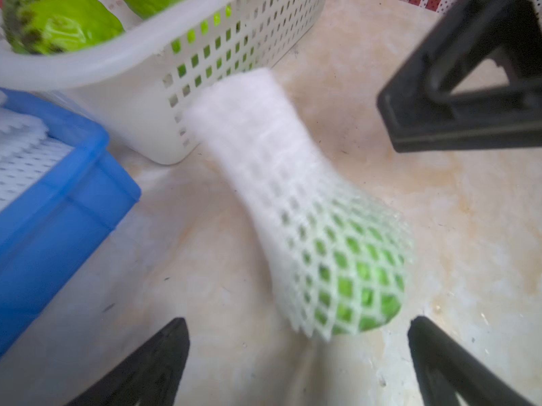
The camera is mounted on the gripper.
### So is the green custard apple located at (47, 27) left of the fingers, or right of them?
left

### So is the blue tray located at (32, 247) left of the fingers, or right of them?
left

### So is the white basket located at (113, 73) left of the fingers, or right of them?
left

### How far back from the lens is the white basket located at (113, 73)? Give it in meters. Just the number.
0.086

### What distance separates the green custard apple located at (47, 27) from the camera? Give it in meters. Just the number.
0.151

